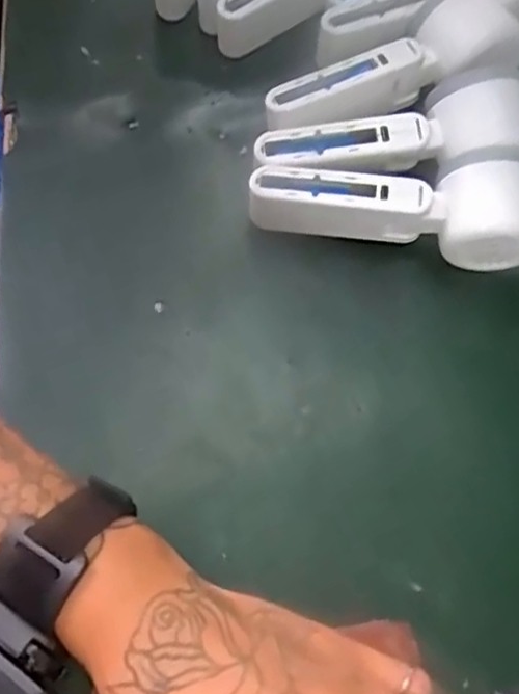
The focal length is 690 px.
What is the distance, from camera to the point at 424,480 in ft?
1.238

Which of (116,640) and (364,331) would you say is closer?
(116,640)

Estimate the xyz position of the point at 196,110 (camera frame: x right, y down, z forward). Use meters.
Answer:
(-0.041, -0.154, 0.436)

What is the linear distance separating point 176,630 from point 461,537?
0.568 feet

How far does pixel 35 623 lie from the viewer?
277mm

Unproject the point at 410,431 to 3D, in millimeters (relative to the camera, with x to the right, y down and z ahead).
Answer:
(83, 46, 384)

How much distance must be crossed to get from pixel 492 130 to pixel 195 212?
0.177 m

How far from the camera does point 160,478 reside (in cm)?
36.7

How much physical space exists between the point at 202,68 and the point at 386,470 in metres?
0.284

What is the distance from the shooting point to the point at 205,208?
41.5cm

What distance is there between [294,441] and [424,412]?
0.243 feet

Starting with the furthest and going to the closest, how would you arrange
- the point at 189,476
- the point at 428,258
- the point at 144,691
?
the point at 428,258 > the point at 189,476 > the point at 144,691

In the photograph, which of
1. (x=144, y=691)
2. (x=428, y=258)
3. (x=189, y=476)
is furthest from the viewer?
(x=428, y=258)

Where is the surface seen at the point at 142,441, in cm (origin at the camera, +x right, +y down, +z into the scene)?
(-6.4, 5.1, 37.4)

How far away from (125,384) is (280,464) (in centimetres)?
9.7

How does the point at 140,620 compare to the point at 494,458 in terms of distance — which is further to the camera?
the point at 494,458

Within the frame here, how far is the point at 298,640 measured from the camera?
28.0cm

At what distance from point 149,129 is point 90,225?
0.078 metres

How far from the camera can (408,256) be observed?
0.412 m

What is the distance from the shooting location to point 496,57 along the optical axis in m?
0.414

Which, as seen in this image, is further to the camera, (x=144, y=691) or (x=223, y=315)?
(x=223, y=315)

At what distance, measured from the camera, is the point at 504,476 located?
0.381 metres

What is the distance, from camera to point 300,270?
1.347ft
